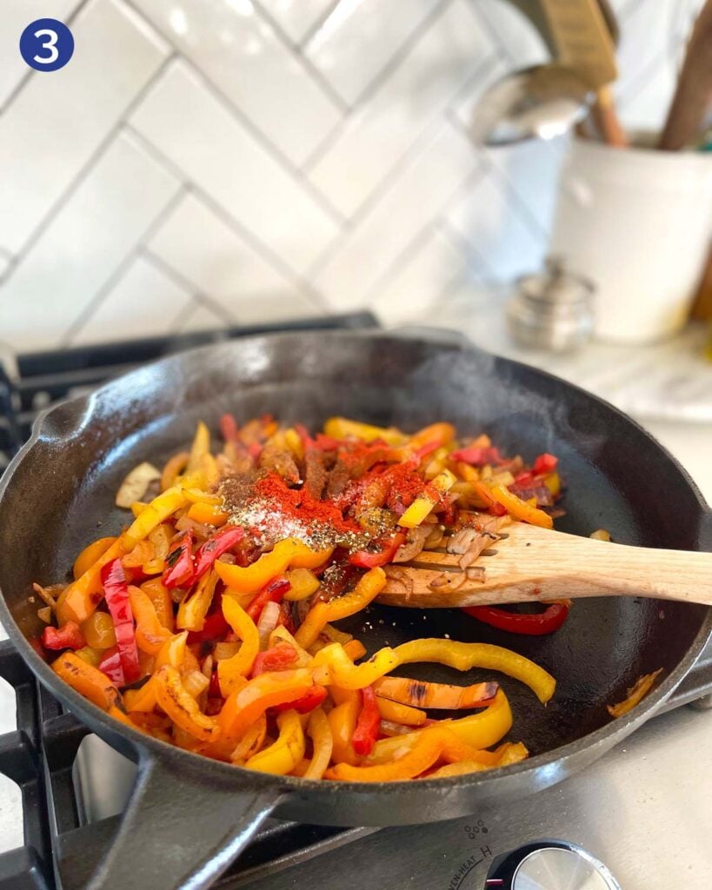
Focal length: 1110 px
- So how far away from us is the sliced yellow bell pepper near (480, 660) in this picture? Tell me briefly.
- Approximately 17.9 inches.
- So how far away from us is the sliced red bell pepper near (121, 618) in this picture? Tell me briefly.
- Approximately 17.4 inches.
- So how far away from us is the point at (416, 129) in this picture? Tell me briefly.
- Approximately 26.6 inches.
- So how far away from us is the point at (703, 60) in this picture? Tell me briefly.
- Approximately 24.0 inches.
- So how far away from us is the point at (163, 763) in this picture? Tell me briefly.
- Approximately 14.3 inches.
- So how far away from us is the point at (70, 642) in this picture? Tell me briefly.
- Approximately 17.3 inches.
